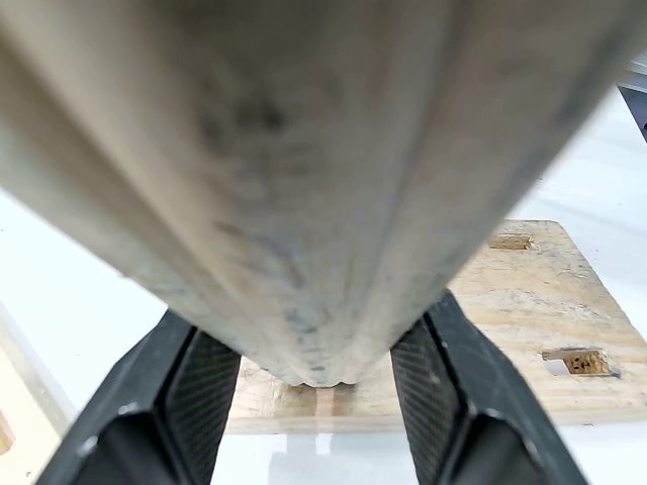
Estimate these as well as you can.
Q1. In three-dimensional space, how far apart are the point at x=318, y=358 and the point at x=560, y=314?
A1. Estimated: 4.3 inches.

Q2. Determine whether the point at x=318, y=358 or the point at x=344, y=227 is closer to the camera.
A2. Going with the point at x=344, y=227.

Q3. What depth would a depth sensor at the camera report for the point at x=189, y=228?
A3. I'd estimate 1.6 inches.

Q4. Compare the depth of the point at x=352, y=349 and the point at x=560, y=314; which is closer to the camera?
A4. The point at x=352, y=349 is nearer.

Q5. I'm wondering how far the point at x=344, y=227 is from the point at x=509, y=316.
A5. Around 4.5 inches.

